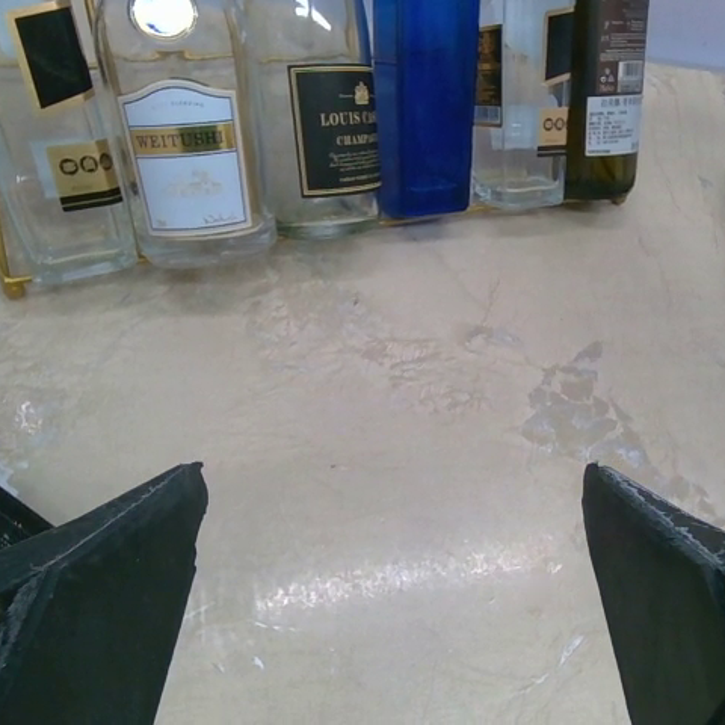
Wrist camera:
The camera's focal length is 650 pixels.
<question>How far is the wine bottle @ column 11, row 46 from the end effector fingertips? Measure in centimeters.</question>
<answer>About 34.4 centimeters.</answer>
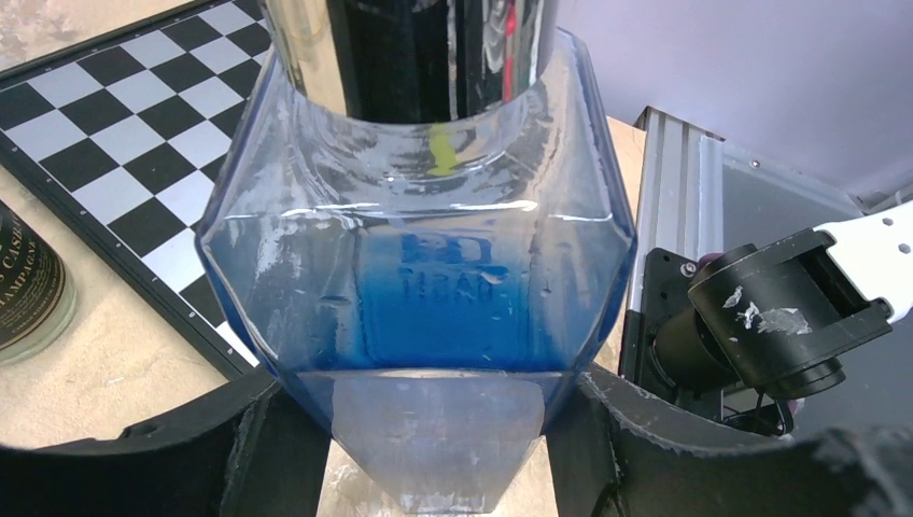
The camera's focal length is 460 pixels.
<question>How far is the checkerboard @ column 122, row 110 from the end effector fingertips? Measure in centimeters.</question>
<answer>About 35.3 centimeters.</answer>
